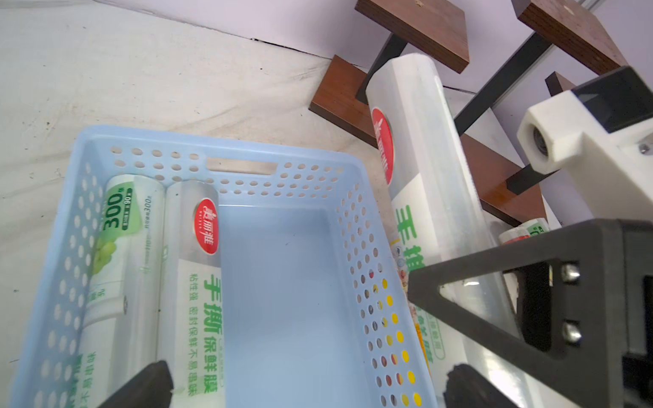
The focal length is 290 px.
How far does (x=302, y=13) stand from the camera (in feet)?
1.586

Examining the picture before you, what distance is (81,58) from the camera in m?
0.346

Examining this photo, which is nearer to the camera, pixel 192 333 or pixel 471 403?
pixel 471 403

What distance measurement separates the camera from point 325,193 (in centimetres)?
34.2

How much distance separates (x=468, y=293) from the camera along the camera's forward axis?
145 mm

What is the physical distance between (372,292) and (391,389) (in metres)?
0.079

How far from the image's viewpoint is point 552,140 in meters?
0.162

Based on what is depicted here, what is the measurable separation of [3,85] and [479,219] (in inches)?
18.23

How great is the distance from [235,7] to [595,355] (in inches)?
21.19

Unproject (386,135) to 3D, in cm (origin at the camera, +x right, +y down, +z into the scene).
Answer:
(4.0, -4.3, 19.8)

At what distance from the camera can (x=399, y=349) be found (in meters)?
0.244

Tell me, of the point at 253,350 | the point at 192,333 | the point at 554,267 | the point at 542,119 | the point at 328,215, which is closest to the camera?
the point at 554,267

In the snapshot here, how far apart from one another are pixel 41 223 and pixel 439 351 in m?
0.333

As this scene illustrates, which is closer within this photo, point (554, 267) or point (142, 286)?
point (554, 267)

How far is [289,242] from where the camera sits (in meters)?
0.326

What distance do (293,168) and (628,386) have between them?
260mm

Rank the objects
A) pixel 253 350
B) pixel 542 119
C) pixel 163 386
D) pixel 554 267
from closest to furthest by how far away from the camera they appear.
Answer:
pixel 163 386
pixel 554 267
pixel 542 119
pixel 253 350

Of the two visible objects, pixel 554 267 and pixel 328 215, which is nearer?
pixel 554 267

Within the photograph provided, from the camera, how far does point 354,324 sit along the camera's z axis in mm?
304

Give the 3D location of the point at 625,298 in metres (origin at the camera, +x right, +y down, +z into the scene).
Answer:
(0.108, 0.032, 0.107)

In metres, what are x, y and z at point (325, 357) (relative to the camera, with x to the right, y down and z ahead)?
(-0.001, 0.142, 0.278)

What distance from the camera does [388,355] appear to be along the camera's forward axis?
0.833ft

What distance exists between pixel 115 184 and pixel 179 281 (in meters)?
0.099
